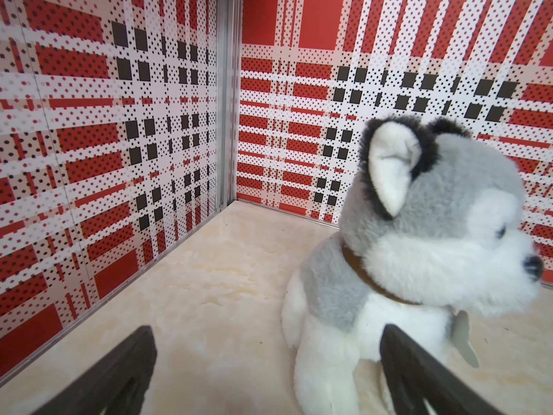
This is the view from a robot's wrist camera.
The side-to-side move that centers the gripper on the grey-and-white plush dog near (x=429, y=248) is 4 in to the right.
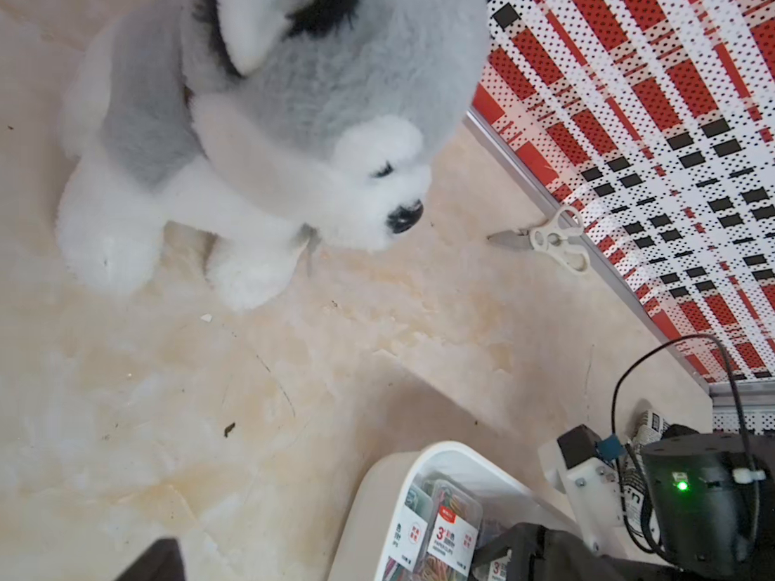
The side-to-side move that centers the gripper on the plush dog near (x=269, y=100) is 1 in to the left.
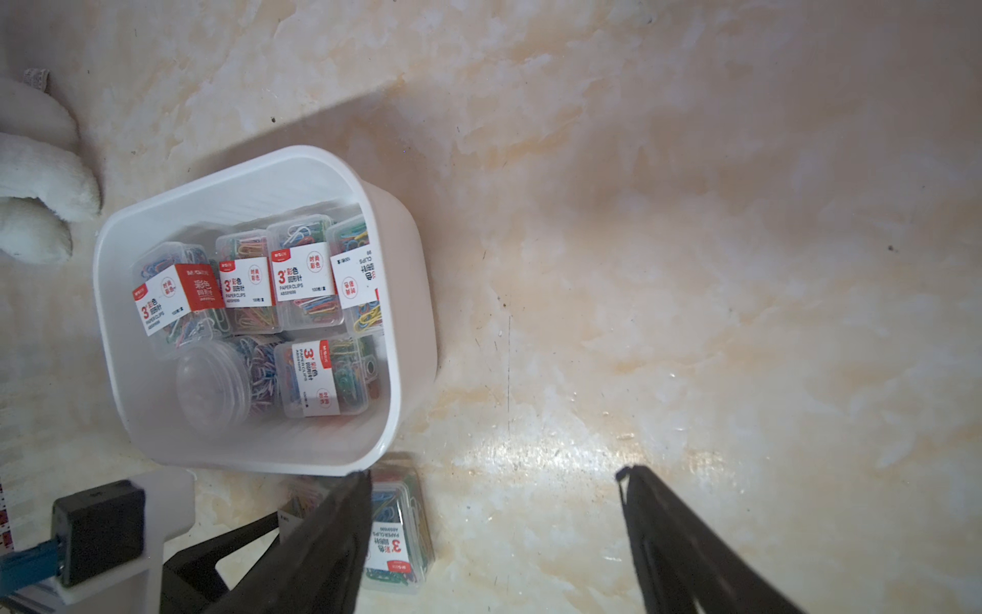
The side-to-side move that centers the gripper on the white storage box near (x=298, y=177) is 5 in to the left.
